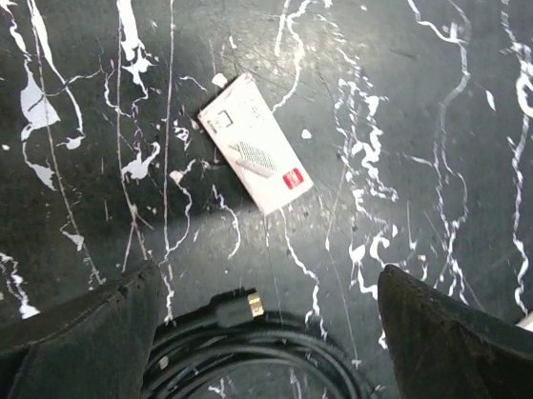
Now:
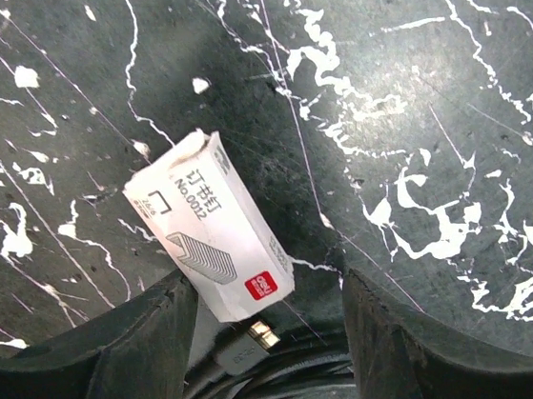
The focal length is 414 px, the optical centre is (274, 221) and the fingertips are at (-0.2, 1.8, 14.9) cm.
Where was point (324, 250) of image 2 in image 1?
[316, 262]
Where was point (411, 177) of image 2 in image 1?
[382, 239]
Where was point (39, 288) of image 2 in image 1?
[127, 205]
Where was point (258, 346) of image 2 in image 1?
[249, 310]
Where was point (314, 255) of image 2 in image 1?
[308, 262]
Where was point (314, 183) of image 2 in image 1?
[333, 219]
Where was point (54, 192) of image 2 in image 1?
[186, 150]
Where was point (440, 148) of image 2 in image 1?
[403, 229]
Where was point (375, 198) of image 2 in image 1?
[359, 242]
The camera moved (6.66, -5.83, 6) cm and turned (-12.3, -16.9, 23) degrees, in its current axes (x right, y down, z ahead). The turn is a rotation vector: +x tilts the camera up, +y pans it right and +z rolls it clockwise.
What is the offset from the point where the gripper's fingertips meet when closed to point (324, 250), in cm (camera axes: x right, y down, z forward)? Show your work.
Same point in image 1: (316, 262)
Lens distortion: small
Corrected for the turn = (316, 262) rotated by (12.3, 16.9, -23) degrees = (440, 127)
Parallax in y = 127 - 250 = -123 px
Pixels from centre = 127 - 221 = -94 px
Depth = (focal length · move down - pixels from centre · move ahead) / parallax = (414 · (-5.83) - (-94) · 6) / (-123) = (-2413.62 - (-564)) / (-123) = -1849.62 / (-123) = 15.0 cm
Right of the camera = (x - centre x) · depth / focal length = (324 - 274) · 15.0 / 414 = 1.8 cm
Down from the camera = (y - centre y) · depth / focal length = (250 - 221) · 15.0 / 414 = 1.1 cm
From the fingertips = (right, down, depth) - fingertips = (1.8, 1.1, 15.0) - (-0.2, 1.8, 14.9) = (2.0, -0.7, 0.1) cm
Would the fingertips close on that exact spot? maybe
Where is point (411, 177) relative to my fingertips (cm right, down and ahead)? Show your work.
Same point in image 1: (382, 239)
Lens distortion: small
Corrected for the turn = (382, 239) rotated by (12.3, 16.9, -23) degrees = (509, 69)
Parallax in y = 69 - 177 = -108 px
Pixels from centre = 69 - 221 = -152 px
Depth = (focal length · move down - pixels from centre · move ahead) / parallax = (414 · (-5.83) - (-152) · 6) / (-108) = (-2413.62 - (-912)) / (-108) = -1501.62 / (-108) = 13.9 cm
Right of the camera = (x - centre x) · depth / focal length = (411 - 274) · 13.9 / 414 = 4.6 cm
Down from the camera = (y - centre y) · depth / focal length = (177 - 221) · 13.9 / 414 = -1.5 cm
From the fingertips = (right, down, depth) - fingertips = (4.6, -1.5, 13.9) - (-0.2, 1.8, 14.9) = (4.8, -3.3, -1.0) cm
Would the fingertips close on that exact spot? no
